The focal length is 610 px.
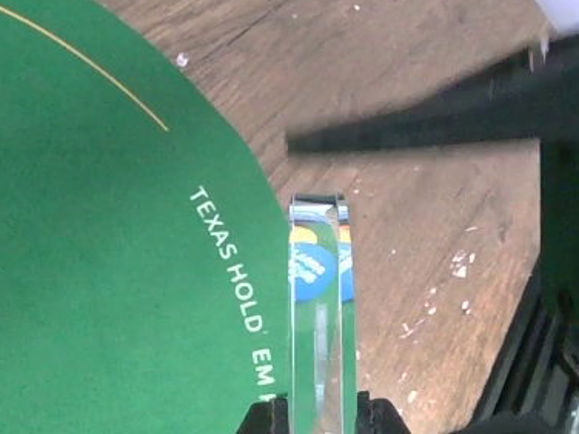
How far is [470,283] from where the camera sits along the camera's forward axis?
1.504ft

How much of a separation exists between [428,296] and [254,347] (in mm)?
152

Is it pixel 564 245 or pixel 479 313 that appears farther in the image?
pixel 479 313

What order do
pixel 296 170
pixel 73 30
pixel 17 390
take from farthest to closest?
pixel 296 170 → pixel 73 30 → pixel 17 390

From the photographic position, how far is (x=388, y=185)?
1.430ft

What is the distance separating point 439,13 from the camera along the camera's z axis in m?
0.542

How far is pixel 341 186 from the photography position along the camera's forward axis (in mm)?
408

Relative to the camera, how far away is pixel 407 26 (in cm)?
50.7

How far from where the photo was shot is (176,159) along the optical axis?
339 millimetres

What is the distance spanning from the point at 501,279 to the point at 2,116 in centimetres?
37.5

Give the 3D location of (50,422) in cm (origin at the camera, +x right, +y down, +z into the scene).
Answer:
(-10.3, 8.9, 26.4)

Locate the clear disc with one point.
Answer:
(322, 351)

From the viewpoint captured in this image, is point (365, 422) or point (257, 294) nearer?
point (365, 422)

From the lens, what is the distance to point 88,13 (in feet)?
1.095

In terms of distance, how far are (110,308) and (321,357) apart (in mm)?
223

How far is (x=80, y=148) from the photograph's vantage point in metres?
0.308

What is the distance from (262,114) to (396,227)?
0.125m

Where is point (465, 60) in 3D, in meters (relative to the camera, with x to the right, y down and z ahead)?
(0.161, -0.143, 0.543)
